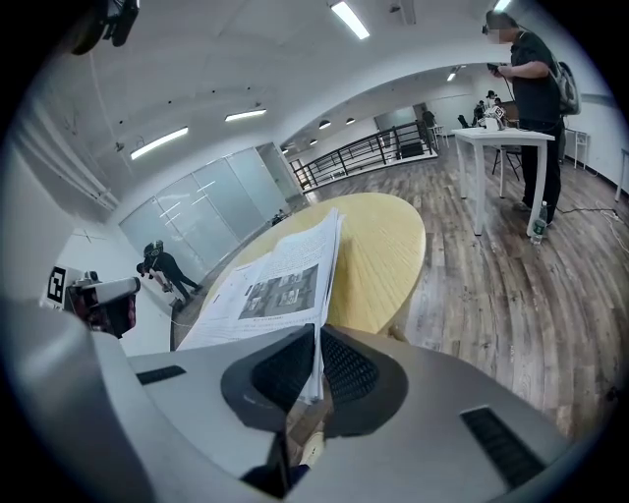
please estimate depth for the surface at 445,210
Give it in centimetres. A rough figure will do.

123 cm.

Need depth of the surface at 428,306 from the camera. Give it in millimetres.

716 mm.

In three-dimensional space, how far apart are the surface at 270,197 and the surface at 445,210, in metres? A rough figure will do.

4.70 m.

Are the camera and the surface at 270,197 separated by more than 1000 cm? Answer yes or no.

No.

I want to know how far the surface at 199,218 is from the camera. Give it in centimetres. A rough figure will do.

310 cm.

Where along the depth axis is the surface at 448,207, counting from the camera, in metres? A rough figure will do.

1.24 m.

